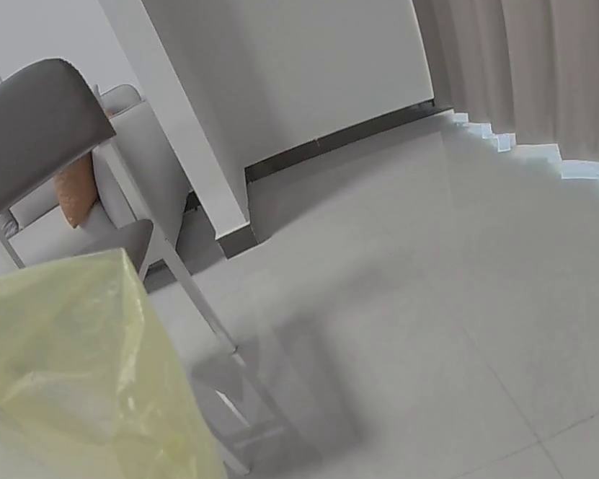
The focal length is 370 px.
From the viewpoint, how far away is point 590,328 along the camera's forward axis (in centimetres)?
63.5

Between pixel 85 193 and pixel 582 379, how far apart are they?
1.449 meters

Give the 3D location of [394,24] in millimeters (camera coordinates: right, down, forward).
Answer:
(471, -1112, 1815)

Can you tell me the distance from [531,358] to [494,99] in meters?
1.180

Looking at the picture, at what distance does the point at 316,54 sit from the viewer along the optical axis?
6.010 feet

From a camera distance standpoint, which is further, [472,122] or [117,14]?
[472,122]

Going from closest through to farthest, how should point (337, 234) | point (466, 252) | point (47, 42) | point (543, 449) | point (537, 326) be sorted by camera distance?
point (543, 449) < point (537, 326) < point (466, 252) < point (337, 234) < point (47, 42)

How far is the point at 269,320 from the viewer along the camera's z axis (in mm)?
1015

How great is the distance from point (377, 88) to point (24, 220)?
1.907 metres

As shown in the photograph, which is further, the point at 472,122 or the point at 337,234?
the point at 472,122

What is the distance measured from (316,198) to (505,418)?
3.863ft

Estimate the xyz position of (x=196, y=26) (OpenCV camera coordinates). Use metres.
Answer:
(-0.476, -1.024, 1.687)

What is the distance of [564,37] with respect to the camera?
0.953 m

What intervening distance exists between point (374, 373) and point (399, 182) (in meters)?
0.910

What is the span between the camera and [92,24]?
1598 millimetres

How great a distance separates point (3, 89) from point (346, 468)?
3.137ft

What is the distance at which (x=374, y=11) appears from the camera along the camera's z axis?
70.03 inches

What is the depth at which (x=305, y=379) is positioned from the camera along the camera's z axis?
792 millimetres

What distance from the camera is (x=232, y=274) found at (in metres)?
1.308

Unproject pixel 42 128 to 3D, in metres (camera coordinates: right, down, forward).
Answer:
(-0.480, -0.232, 0.633)

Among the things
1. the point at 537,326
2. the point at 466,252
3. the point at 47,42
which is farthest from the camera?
the point at 47,42

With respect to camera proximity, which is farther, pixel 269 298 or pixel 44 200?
pixel 44 200

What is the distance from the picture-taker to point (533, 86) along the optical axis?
3.929ft
